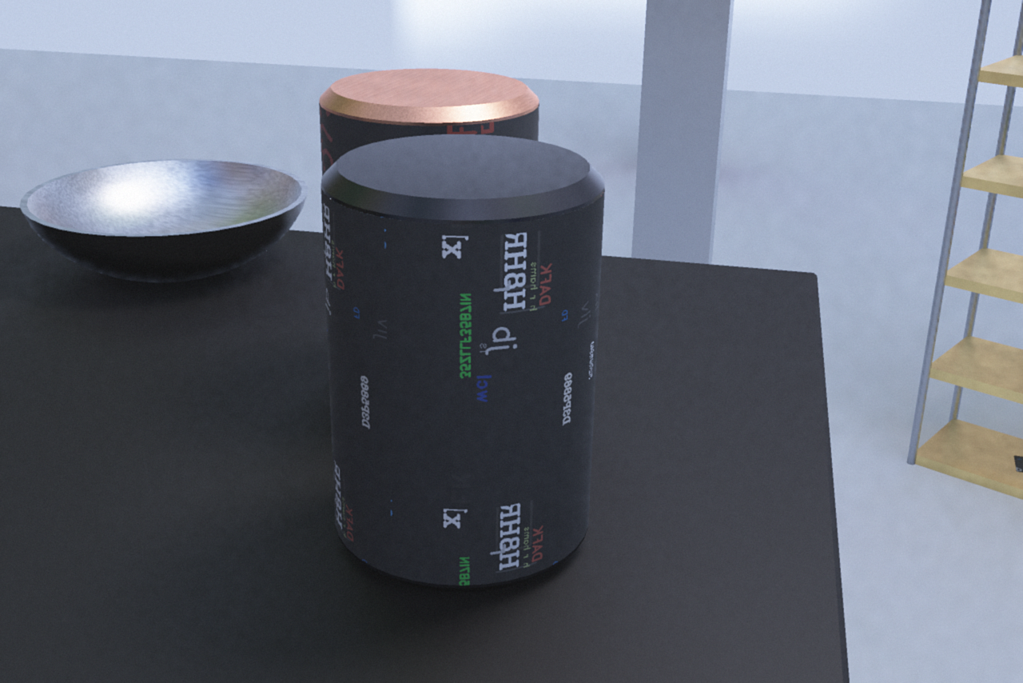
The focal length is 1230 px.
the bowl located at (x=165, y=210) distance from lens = 61.0 cm
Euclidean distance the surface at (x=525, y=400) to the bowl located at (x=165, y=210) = 35.8 cm
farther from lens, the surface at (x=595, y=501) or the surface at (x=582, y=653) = the surface at (x=595, y=501)
